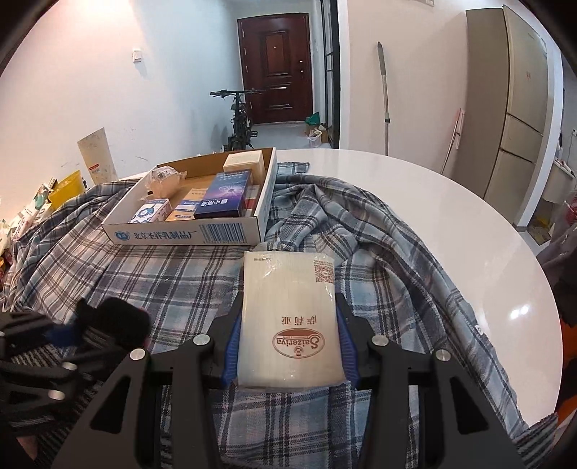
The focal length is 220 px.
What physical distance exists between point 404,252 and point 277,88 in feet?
13.431

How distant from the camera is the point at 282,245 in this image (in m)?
0.210

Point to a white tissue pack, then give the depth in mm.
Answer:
(290, 318), 98 mm

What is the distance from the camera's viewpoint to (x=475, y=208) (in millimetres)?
287

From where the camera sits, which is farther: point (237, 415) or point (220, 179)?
point (220, 179)

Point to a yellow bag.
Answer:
(67,186)

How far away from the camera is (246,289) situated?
0.109m

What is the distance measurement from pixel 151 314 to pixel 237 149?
1830 mm

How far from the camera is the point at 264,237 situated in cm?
24.3

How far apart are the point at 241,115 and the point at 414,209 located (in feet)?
7.557

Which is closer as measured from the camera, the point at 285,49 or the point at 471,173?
the point at 471,173

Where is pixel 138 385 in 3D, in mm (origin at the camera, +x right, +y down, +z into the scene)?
(-48, 46, 47)

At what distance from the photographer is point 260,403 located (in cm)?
11.6

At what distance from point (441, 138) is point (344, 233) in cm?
166.8

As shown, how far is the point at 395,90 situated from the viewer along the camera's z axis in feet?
3.477

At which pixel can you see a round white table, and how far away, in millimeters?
(451, 224), 261 millimeters

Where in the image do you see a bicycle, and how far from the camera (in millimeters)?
(240, 123), 2081 millimeters

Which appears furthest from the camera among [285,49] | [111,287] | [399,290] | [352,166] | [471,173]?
[285,49]

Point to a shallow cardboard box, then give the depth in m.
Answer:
(188, 233), 0.231 m

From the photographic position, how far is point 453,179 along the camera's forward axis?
1.379m

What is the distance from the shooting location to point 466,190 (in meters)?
0.332

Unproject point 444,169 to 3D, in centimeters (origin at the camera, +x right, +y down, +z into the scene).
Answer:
(124.6, -56.6, 137.4)

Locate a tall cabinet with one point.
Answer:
(519,108)
